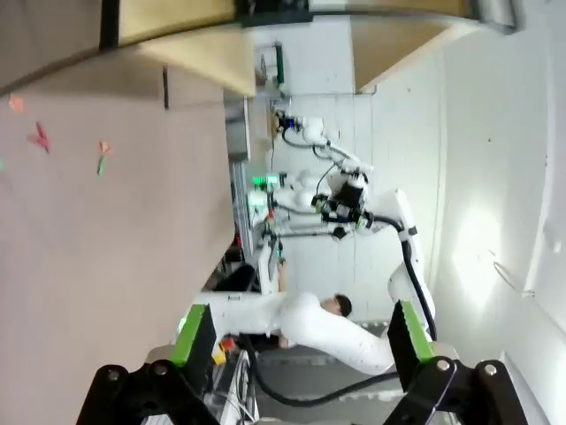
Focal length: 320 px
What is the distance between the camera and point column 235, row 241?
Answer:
219.4 cm
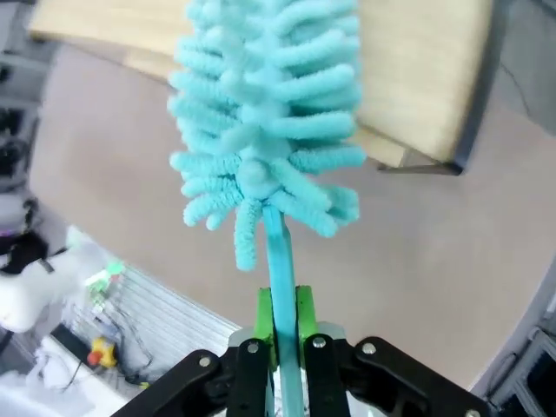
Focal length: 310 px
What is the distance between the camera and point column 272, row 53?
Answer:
10.7 cm
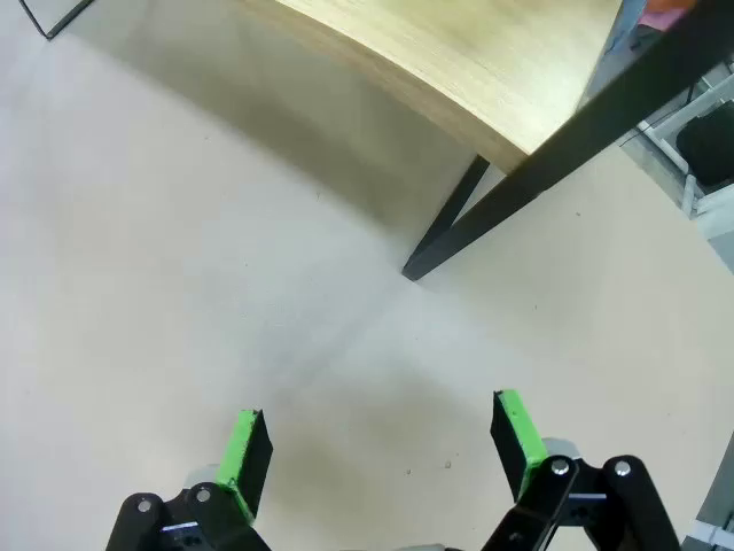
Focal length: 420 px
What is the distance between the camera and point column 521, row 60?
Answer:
11.7 cm
